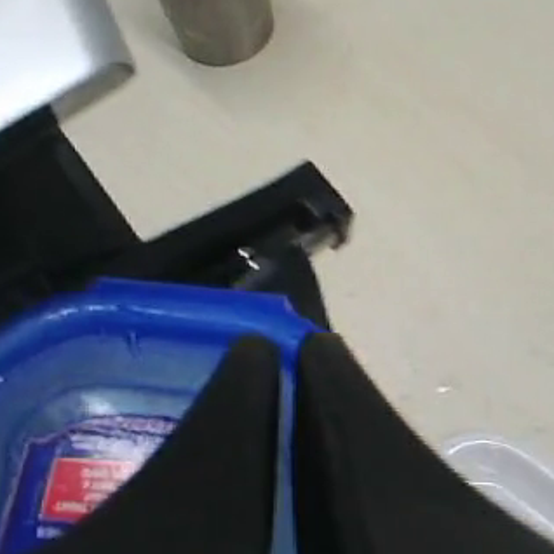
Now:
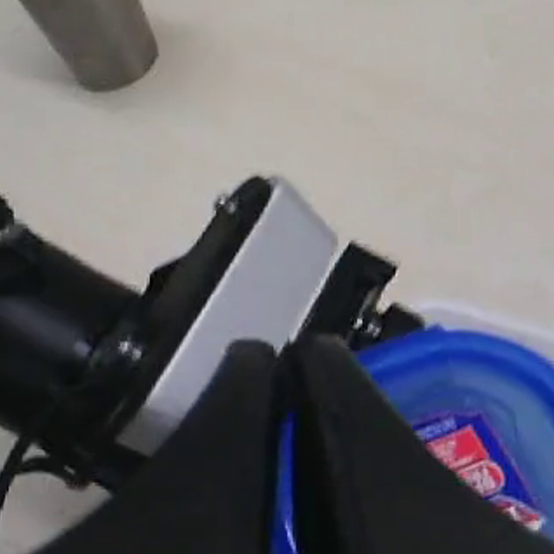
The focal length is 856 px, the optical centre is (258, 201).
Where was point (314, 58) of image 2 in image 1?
[444, 86]
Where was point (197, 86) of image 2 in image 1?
[307, 85]
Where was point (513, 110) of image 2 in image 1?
out of view
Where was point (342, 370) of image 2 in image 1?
on the gripper
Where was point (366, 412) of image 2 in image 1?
on the gripper
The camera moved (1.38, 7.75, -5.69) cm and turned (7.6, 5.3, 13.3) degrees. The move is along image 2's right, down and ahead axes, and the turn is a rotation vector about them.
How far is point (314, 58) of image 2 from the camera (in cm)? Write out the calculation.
In image 1: (444, 86)
Lens distortion: small
Corrected for the turn = (444, 86) rotated by (-7.6, -5.3, -13.3) degrees = (344, 171)
Disparity in y = 171 − 58 = 113 px
Pixels from centre = 171 − 201 = -30 px
Depth = (focal length × move down − pixels from centre × move ahead) / disparity = (856 × 7.75 − (-30) × (-5.69)) / 113 = (6634 − 170.7) / 113 = 6463.3 / 113 = 57.2 cm
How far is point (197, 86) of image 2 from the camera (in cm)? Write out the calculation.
In image 1: (307, 85)
Lens distortion: small
Corrected for the turn = (307, 85) rotated by (-7.6, -5.3, -13.3) degrees = (214, 199)
Disparity in y = 199 − 86 = 113 px
Pixels from centre = 199 − 201 = -2 px
Depth = (focal length × move down − pixels from centre × move ahead) / disparity = (856 × 7.75 − (-2) × (-5.69)) / 113 = (6634 − 11.38) / 113 = 6622.62 / 113 = 58.6 cm
